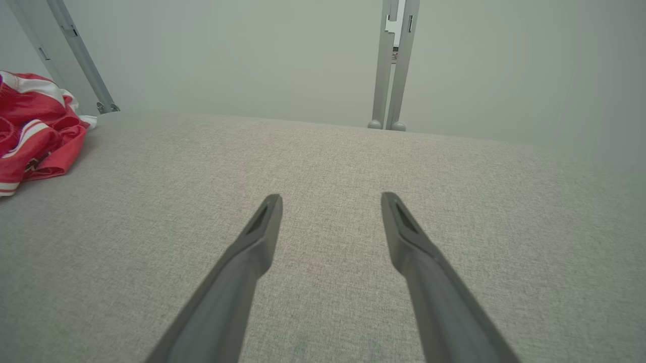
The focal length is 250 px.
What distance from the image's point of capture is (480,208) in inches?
10.24

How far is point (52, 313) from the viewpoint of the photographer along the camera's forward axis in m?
0.19

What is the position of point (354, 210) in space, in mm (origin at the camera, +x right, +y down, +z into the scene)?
(33, 32, 259)

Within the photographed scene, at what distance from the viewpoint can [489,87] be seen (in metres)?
0.61

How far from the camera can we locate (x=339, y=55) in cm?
65.4

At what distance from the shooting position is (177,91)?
0.83 m

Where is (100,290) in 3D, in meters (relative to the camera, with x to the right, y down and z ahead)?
(-0.188, 0.093, 0.202)

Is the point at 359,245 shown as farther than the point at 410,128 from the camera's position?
No

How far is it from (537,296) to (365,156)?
0.23 metres

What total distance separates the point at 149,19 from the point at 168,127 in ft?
1.72

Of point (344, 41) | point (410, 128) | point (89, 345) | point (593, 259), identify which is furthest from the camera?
point (410, 128)

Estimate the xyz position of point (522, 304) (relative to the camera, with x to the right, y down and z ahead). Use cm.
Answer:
(15.2, 9.5, 18.3)

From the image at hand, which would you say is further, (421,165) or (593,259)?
(421,165)

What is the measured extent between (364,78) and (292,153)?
43.0 centimetres

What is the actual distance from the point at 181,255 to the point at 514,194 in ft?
1.16

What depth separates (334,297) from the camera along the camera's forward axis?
191 mm

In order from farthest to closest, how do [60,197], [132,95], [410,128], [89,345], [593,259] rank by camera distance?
1. [132,95]
2. [410,128]
3. [60,197]
4. [593,259]
5. [89,345]

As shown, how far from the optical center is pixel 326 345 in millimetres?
168

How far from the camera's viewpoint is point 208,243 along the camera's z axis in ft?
0.76

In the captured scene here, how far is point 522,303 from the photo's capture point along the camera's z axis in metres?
0.18

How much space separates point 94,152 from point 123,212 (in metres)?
0.19

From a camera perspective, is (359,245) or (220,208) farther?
(220,208)

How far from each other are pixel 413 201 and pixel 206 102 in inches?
31.53
